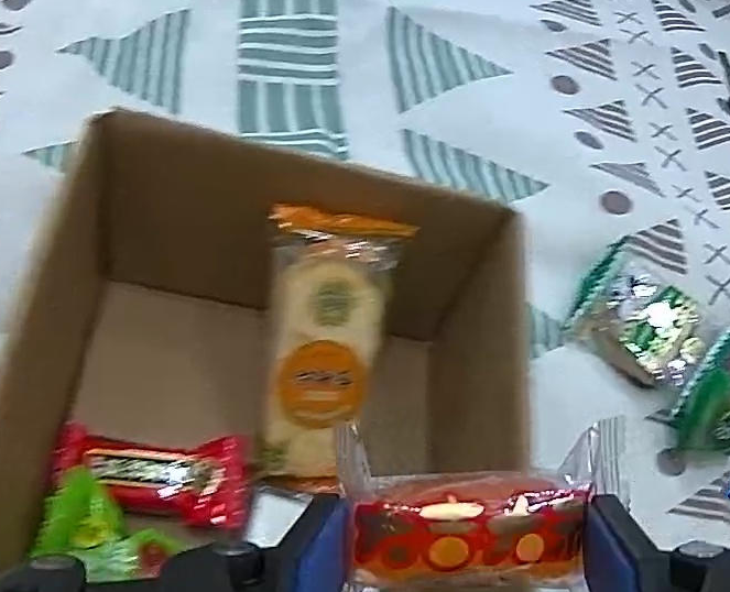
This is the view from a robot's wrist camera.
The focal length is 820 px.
Question: distance from camera to pixel x=584, y=282?
Answer: 393 mm

Question: am i right that pixel x=297, y=226 is further from camera than pixel x=0, y=20
(yes/no)
Answer: no

Question: Estimate depth: pixel x=507, y=256.
Answer: 283 mm

